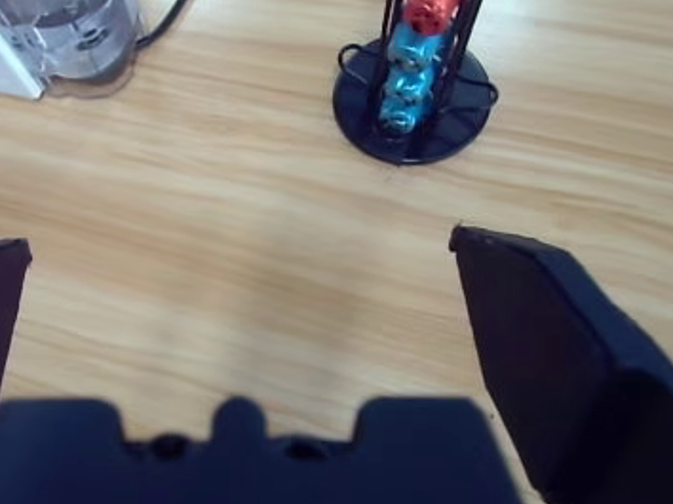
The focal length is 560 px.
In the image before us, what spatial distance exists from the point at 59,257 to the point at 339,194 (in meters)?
0.205

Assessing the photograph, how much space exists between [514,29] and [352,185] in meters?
0.177

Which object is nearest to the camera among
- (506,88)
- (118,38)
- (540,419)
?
(540,419)

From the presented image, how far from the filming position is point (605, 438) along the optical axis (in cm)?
8.4

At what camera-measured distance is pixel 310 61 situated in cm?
44.5

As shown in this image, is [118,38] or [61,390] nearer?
[61,390]

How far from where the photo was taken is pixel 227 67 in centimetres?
44.2

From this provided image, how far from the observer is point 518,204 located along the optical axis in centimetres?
40.8

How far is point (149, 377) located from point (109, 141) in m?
0.186

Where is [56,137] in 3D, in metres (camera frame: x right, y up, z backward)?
(-0.217, 0.090, -0.415)

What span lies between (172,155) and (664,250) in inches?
13.31

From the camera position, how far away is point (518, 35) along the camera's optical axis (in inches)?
17.97

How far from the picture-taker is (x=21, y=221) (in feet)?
1.278

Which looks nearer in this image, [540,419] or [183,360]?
[540,419]

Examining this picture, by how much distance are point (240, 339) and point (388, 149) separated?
168mm

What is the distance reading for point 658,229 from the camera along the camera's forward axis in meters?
0.404

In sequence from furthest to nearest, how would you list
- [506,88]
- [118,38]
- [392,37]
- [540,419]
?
[506,88]
[118,38]
[392,37]
[540,419]

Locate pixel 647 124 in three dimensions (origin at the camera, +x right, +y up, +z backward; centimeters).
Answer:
(21.2, 8.8, -43.2)

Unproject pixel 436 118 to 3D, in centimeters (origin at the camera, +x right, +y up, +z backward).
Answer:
(6.7, 9.1, -40.5)

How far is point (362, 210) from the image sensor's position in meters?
0.402

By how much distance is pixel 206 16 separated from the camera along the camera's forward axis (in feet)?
1.506

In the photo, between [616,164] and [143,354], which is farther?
[616,164]

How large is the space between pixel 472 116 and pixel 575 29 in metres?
0.115
